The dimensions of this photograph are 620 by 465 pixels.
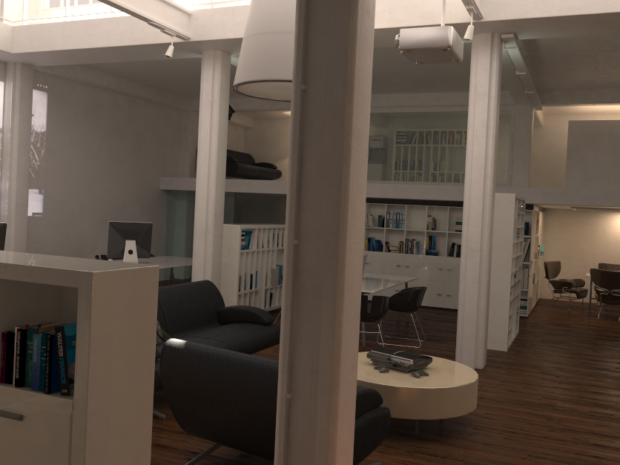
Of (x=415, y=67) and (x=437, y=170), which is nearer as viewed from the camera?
(x=415, y=67)

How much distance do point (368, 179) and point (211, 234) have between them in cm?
670

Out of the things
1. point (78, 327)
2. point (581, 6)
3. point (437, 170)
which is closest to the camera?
point (78, 327)

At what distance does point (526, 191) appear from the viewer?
14.8m

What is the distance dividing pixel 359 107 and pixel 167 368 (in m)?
2.73

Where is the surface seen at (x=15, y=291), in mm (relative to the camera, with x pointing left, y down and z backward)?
(1590, 316, -3535)

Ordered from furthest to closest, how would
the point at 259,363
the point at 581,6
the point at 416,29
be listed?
1. the point at 581,6
2. the point at 416,29
3. the point at 259,363

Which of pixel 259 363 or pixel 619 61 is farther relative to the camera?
pixel 619 61

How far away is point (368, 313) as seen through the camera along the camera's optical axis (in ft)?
33.2

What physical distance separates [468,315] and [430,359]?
9.10ft

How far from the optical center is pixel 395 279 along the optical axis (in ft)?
43.0

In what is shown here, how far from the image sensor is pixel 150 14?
996cm

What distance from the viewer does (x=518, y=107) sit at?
1568cm

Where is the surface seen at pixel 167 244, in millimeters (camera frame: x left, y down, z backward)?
(4118, 342, -19025)

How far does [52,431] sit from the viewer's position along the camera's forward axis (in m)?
3.28

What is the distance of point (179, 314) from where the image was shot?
28.9ft

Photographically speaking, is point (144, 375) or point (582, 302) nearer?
point (144, 375)

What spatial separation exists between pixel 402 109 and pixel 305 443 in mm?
13806

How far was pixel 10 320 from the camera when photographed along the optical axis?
3.52 m

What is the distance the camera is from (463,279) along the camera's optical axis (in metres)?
9.96

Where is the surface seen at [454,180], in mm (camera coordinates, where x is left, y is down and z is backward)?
(-3623, -1299, -16462)

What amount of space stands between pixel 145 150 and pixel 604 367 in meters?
12.6

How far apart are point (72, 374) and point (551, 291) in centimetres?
1616
